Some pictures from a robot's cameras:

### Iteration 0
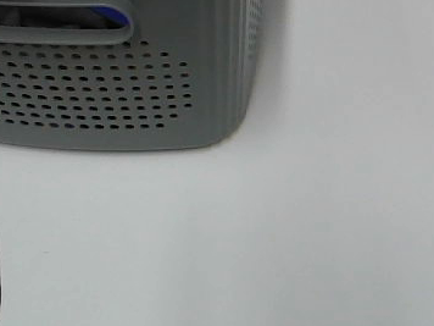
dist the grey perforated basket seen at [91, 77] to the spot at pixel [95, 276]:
12.4 cm
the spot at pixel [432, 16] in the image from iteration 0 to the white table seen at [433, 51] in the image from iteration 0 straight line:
4.4 cm
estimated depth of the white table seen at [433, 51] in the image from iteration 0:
48.9 cm

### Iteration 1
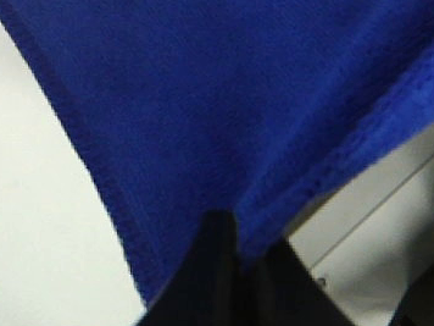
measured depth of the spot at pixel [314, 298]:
8.8 cm
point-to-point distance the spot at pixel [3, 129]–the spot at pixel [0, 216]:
4.3 cm
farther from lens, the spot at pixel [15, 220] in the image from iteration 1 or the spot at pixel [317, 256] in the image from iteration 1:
the spot at pixel [317, 256] in the image from iteration 1
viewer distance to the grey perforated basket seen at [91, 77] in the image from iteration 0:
36.4 cm
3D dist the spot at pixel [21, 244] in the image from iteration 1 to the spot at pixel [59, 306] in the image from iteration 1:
3.9 cm
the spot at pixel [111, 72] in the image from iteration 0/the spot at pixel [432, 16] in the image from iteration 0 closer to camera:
the spot at pixel [111, 72] in the image from iteration 0
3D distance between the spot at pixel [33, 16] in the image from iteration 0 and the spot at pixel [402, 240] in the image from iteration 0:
27.0 cm
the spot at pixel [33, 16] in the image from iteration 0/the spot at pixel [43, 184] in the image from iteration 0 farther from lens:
the spot at pixel [43, 184] in the image from iteration 0
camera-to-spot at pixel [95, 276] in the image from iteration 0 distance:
39.0 cm
